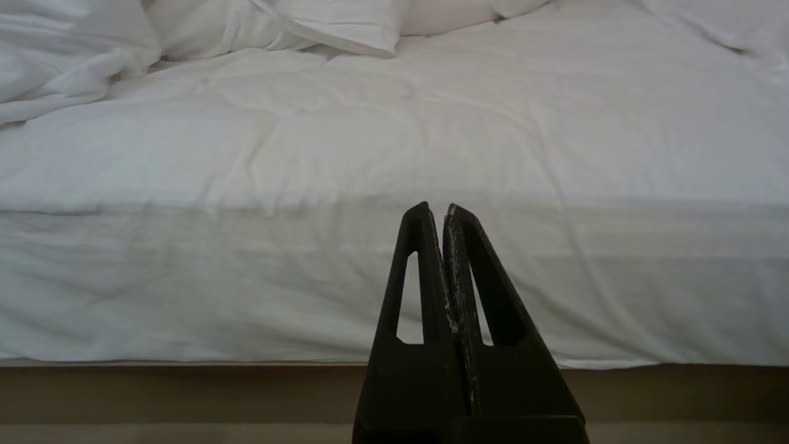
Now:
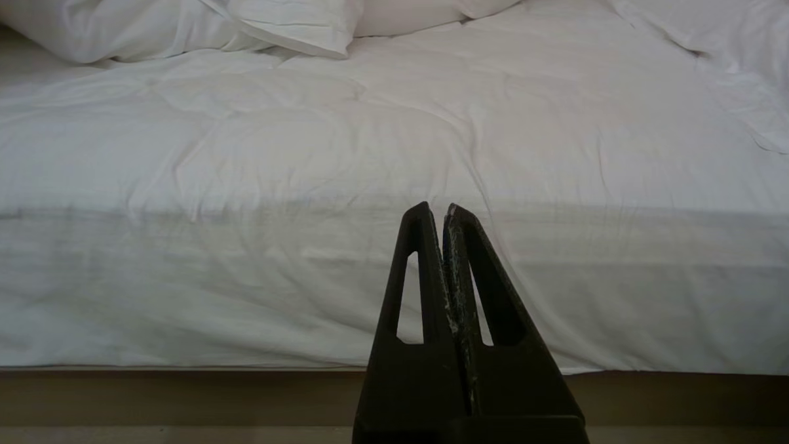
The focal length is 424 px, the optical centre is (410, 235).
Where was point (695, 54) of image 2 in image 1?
[738, 51]
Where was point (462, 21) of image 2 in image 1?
[495, 20]
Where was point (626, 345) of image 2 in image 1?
[687, 338]
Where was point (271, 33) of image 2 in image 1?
[319, 32]
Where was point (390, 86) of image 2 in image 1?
[444, 84]
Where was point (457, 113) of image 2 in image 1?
[518, 110]
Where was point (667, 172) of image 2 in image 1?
[734, 167]
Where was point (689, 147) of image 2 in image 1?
[751, 142]
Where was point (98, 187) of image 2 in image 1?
[175, 184]
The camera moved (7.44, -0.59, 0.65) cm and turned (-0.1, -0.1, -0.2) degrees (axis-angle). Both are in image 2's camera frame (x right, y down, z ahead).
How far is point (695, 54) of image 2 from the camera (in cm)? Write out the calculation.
Same point in image 1: (738, 51)
Lens distortion: small
Without the rotation = (738, 51) rotated by (0.1, 0.1, 0.2) degrees = (740, 51)
Shift in x = 740 - 695 = 45 px
Pixels from centre = 740 - 410 = 330 px
Depth = (focal length * move right - pixels from centre * move ahead) / shift = (424 * 7.44 - 330 * 0.65) / 45 = (3154.56 - 214.5) / 45 = 2940.06 / 45 = 65.3 cm
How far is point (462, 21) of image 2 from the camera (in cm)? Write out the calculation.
Same point in image 1: (495, 20)
Lens distortion: small
Without the rotation = (495, 20) rotated by (0.1, 0.1, 0.2) degrees = (497, 19)
Shift in x = 497 - 462 = 35 px
Pixels from centre = 497 - 410 = 87 px
Depth = (focal length * move right - pixels from centre * move ahead) / shift = (424 * 7.44 - 87 * 0.65) / 35 = (3154.56 - 56.55) / 35 = 3098.01 / 35 = 88.5 cm
